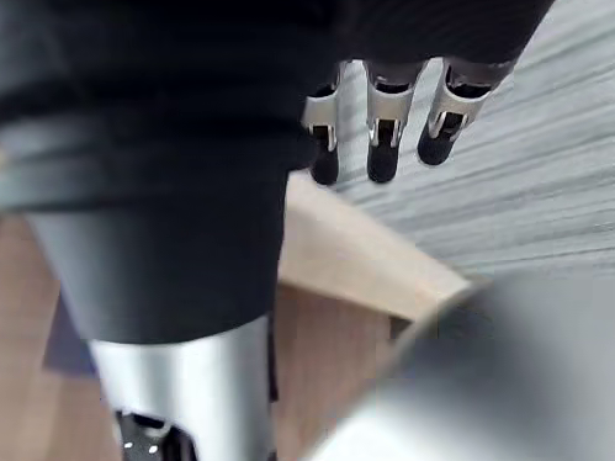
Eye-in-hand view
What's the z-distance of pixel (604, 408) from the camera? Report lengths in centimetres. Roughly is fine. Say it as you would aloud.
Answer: seven centimetres
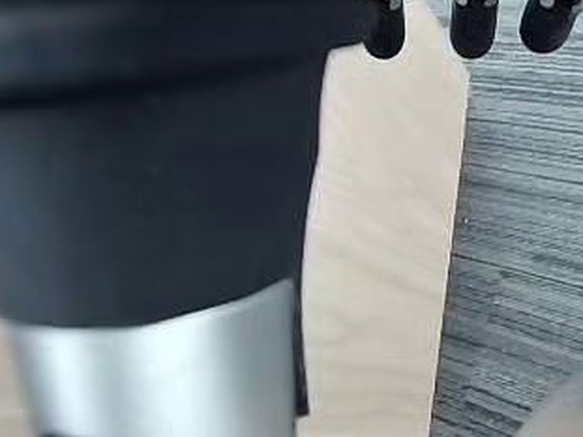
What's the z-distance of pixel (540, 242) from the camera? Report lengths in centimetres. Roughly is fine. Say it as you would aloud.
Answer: sixty-two centimetres
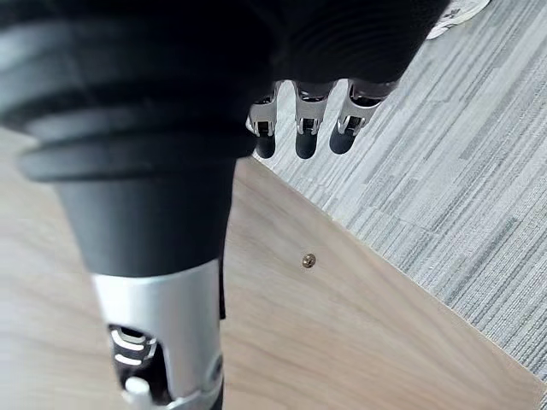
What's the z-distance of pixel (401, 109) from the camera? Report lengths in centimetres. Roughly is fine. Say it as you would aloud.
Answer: one hundred six centimetres
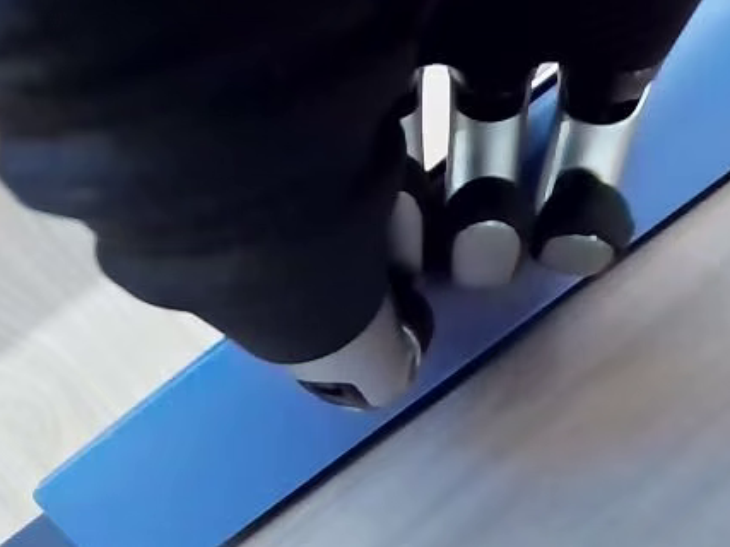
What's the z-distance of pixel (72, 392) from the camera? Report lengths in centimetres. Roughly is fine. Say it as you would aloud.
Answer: thirty-six centimetres
